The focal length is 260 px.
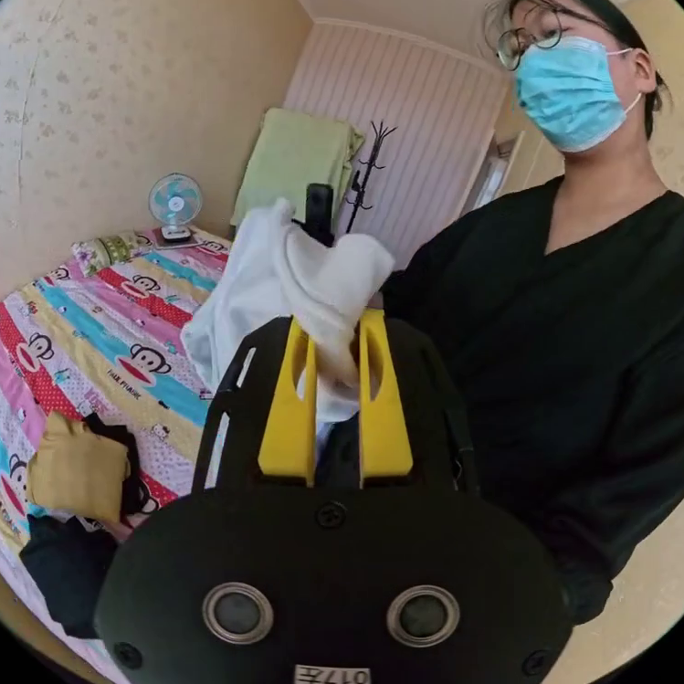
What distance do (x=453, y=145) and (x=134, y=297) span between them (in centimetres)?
303.6

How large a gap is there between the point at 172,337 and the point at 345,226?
225.8 centimetres

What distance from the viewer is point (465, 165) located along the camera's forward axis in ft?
6.93

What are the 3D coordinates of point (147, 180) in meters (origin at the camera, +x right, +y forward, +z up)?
(-1.388, 1.261, 1.098)

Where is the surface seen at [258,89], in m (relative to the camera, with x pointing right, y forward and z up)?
(-0.811, 1.620, 2.381)

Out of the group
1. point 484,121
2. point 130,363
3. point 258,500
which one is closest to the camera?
point 258,500

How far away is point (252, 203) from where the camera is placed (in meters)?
2.37

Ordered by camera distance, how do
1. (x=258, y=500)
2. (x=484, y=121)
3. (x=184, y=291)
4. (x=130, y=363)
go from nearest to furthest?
(x=258, y=500) → (x=130, y=363) → (x=184, y=291) → (x=484, y=121)

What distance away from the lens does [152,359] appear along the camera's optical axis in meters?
0.88

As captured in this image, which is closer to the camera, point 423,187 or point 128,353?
point 128,353

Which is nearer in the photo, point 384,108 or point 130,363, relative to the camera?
point 130,363

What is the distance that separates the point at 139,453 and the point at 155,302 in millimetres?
807

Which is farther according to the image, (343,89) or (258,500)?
(343,89)

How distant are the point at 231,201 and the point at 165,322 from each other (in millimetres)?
2016

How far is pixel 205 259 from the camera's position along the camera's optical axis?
1542 mm

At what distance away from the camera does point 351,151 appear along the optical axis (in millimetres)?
2237

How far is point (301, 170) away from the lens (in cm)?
223.8

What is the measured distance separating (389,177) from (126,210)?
8.092ft

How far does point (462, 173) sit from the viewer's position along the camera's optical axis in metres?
2.17

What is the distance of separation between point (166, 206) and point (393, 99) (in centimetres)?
240.4

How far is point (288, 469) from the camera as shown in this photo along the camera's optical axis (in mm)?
64

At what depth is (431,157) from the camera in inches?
84.52

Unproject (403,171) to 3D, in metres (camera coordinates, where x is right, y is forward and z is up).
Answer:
(0.658, 2.294, 1.787)
